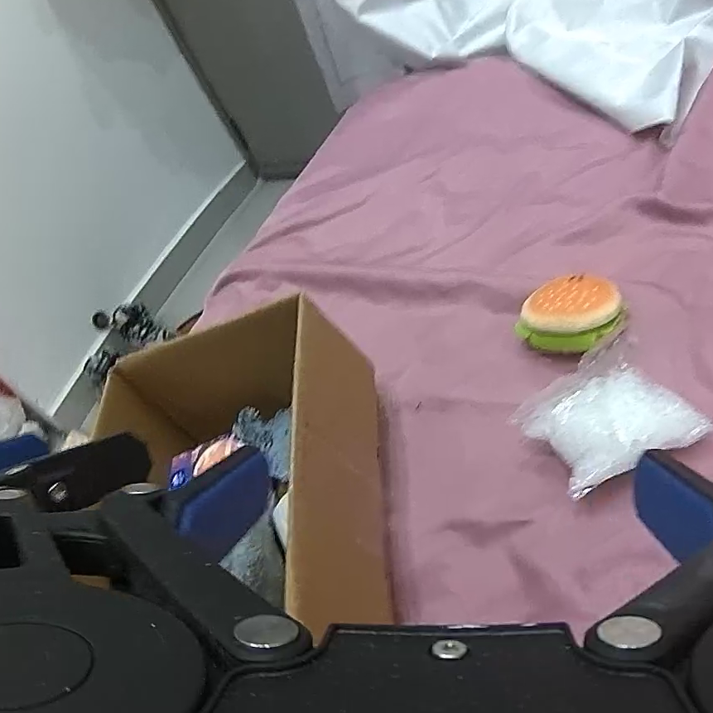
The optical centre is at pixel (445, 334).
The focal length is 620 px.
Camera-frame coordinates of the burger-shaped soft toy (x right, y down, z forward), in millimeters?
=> 65, 5, 337
